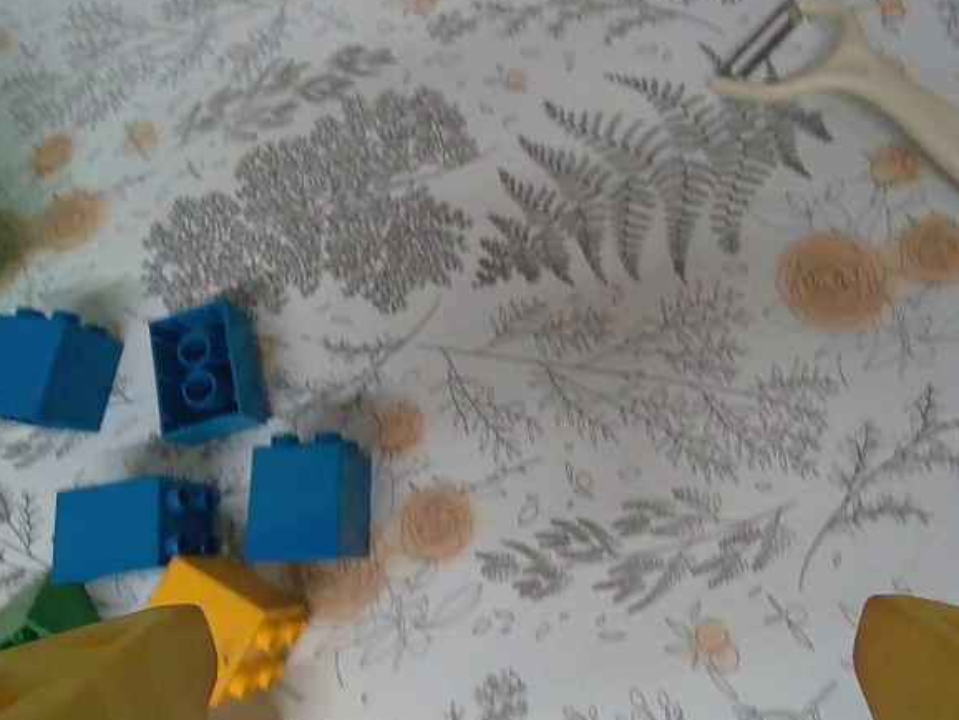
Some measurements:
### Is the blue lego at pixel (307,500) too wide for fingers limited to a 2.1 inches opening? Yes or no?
No

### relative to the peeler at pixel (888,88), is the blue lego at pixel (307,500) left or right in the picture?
left

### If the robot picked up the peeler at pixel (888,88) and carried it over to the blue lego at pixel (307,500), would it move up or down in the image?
down

